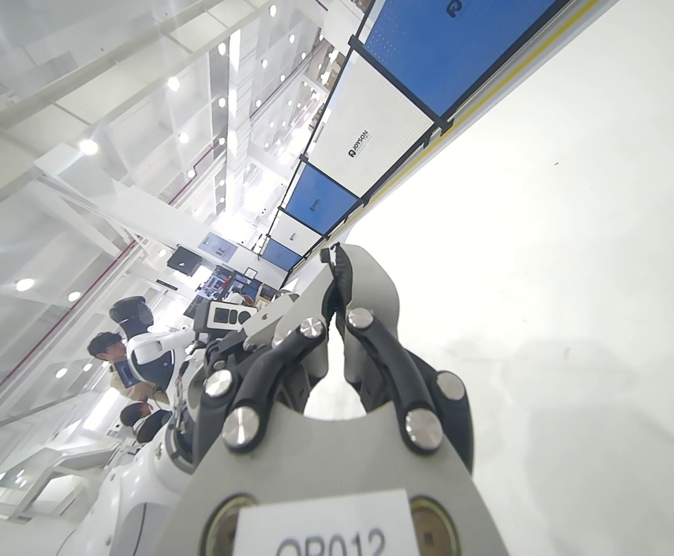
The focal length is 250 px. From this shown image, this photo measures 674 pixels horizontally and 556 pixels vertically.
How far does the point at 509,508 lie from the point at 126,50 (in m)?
7.148

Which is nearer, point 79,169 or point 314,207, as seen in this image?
point 314,207

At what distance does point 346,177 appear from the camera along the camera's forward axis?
10.153ft

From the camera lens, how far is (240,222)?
6406mm

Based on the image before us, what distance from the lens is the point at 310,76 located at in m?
6.522

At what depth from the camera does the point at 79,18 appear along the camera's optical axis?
3.662 m

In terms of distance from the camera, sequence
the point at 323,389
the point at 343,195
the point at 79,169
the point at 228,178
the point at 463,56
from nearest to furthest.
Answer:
the point at 323,389 → the point at 463,56 → the point at 343,195 → the point at 79,169 → the point at 228,178

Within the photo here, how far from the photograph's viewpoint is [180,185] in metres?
6.092

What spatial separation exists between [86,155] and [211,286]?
3.293m

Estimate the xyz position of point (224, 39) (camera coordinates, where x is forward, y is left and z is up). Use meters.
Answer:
(5.097, 2.535, 4.912)

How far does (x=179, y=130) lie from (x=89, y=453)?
714.2 cm

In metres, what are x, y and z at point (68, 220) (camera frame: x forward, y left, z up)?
(4.598, 5.405, 0.881)

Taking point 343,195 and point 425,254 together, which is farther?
point 343,195

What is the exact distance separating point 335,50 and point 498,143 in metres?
8.477

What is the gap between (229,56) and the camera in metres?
5.548

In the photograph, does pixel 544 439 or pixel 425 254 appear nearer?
pixel 544 439

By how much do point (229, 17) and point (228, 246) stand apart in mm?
4889

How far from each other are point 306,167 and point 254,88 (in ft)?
16.045

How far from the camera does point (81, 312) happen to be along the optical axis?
5100mm

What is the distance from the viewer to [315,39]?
655.2 cm

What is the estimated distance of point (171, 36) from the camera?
4655mm

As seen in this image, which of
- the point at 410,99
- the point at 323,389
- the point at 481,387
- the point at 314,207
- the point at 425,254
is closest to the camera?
the point at 481,387

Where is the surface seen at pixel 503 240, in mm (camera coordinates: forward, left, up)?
(229, -157, 24)
